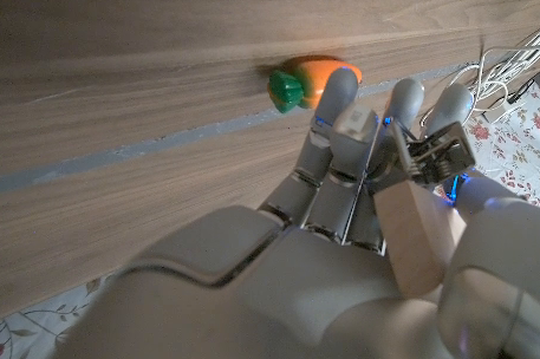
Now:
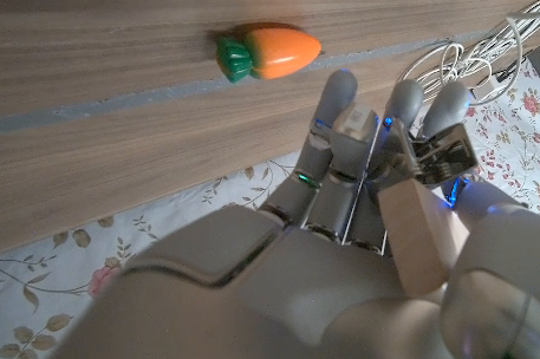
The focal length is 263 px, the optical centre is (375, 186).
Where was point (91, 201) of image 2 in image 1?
[128, 244]
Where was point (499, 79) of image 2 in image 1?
[510, 101]
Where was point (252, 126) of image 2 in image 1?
[285, 159]
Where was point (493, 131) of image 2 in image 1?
[509, 152]
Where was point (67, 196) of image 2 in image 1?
[108, 240]
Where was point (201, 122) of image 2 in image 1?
[241, 157]
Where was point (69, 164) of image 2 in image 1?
[115, 206]
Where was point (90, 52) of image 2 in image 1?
[156, 91]
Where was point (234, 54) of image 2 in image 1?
[287, 85]
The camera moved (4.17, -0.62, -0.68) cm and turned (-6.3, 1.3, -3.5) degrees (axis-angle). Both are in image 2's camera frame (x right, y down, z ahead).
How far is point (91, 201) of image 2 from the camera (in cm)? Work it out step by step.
In image 1: (128, 244)
Lens distortion: small
Corrected for the turn = (128, 244) rotated by (6.3, -1.3, 3.5) degrees = (118, 200)
Disparity in x = 118 − 91 = 27 px
Pixels from centre = 118 − 375 = -257 px
Depth = (focal length × move right − pixels from centre × move ahead) / disparity = (263 × 4.17 − (-257) × (-0.68)) / 27 = (1096.71 − 174.76) / 27 = 921.95 / 27 = 34.1 cm
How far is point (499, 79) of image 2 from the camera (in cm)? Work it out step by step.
In image 1: (510, 101)
Lens distortion: small, but non-square pixels can throw off triangulation
Depth by eye ≈ 84.1 cm
